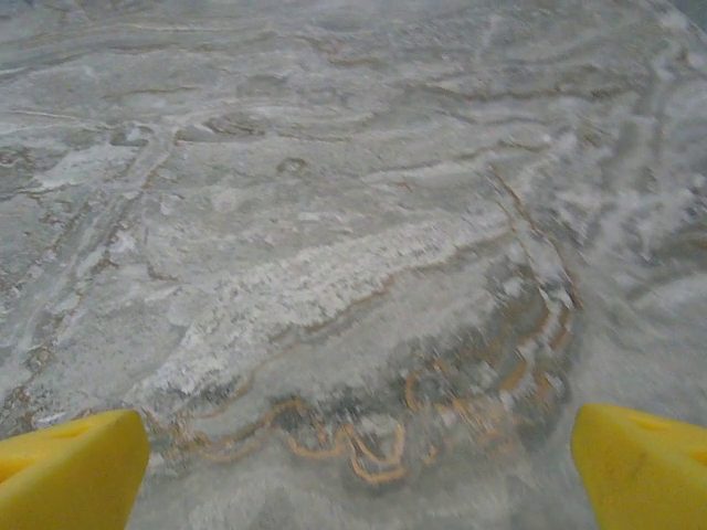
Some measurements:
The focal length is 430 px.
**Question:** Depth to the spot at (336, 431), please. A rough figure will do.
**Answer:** It's roughly 6 inches from the lens.

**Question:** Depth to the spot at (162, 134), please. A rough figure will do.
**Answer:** It's roughly 10 inches from the lens.

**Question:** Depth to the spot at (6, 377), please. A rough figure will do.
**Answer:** It's roughly 7 inches from the lens.

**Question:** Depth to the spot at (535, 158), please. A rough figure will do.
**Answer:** It's roughly 8 inches from the lens.

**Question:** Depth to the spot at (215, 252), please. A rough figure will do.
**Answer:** It's roughly 8 inches from the lens.

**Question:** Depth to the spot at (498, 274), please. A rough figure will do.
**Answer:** It's roughly 7 inches from the lens.

